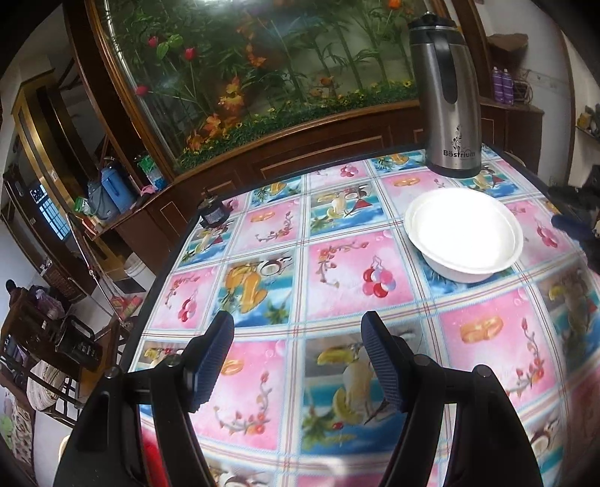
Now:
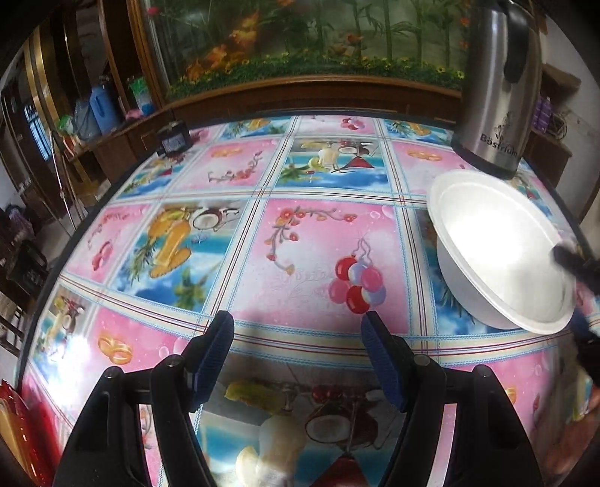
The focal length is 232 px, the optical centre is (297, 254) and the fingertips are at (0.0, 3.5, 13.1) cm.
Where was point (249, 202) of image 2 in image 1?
[296, 250]
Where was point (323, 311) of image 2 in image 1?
[362, 301]
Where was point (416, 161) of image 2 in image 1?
[401, 189]
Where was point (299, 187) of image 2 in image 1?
[326, 233]
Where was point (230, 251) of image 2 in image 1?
[295, 283]
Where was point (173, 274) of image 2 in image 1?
[259, 307]
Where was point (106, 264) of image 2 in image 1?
[194, 315]
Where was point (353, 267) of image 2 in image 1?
[373, 273]
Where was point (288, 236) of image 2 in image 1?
[330, 266]
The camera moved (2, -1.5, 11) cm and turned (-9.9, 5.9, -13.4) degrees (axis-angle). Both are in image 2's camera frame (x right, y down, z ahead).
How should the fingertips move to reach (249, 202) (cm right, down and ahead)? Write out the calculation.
In image 1: (296, 250)
Lens distortion: small
Corrected for the turn = (296, 250) rotated by (9.9, -5.9, 13.4) degrees = (278, 207)
Shift in x = 278 - 249 = 29 px
Pixels from centre = 278 - 297 = -19 px
Depth = (focal length * move right - pixels from centre * move ahead) / shift = (232 * 2 - (-19) * 11) / 29 = (464 - (-209)) / 29 = 673 / 29 = 23.2 cm
Right of the camera: about -5.0 cm
Down from the camera: about -5.3 cm
Offset = (right, down, depth) - fingertips = (-5.0, -5.3, 23.2) - (0.0, 3.5, 13.1) = (-5.0, -8.8, 10.1) cm
Would the fingertips close on that exact spot? no
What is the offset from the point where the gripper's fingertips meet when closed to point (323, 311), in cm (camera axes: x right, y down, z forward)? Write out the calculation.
In image 1: (362, 301)
Lens distortion: too large to triangulate
Depth by eye: about 14.5 cm
Right of the camera: about 1.7 cm
Down from the camera: about 3.7 cm
Offset = (right, down, depth) - fingertips = (1.7, 3.7, 14.5) - (0.0, 3.5, 13.1) = (1.7, 0.2, 1.4) cm
Would the fingertips close on that exact spot? maybe
